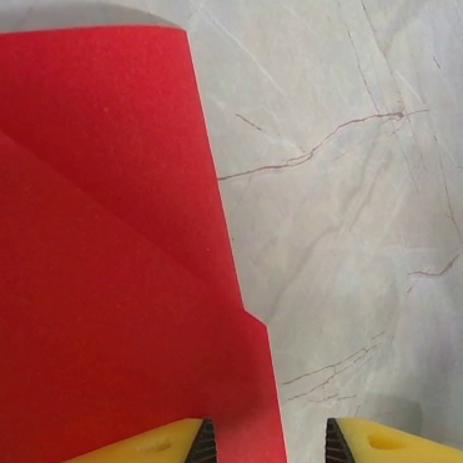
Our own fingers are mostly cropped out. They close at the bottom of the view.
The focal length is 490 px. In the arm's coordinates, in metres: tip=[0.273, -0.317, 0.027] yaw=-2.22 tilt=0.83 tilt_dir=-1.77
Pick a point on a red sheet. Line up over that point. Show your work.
Red sheet: pixel (15, 283)
Going straight down, the gripper lands at: (233, 425)
Gap right in the picture ≈ -0.039 m
Gap up in the picture ≈ 0.035 m
Picture right, in the arm's axes = (cos(yaw), sin(yaw)) = (cos(-2.22), sin(-2.22)) = (-0.605, -0.797)
Picture up, in the arm's axes = (-sin(yaw), cos(yaw)) = (0.797, -0.605)
Move = gap right · picture right + gap up · picture up = -0.039 · (-0.605, -0.797) + 0.035 · (0.797, -0.605) = (0.051, 0.010) m
Goal = tip + move = (0.273, -0.317) + (0.051, 0.010) = (0.324, -0.307) m
Distance to move = √(0.051² + 0.010²) = 0.052 m
Lined up before moving (within 0.02 m)? 0.052 ≥ 0.02, so no
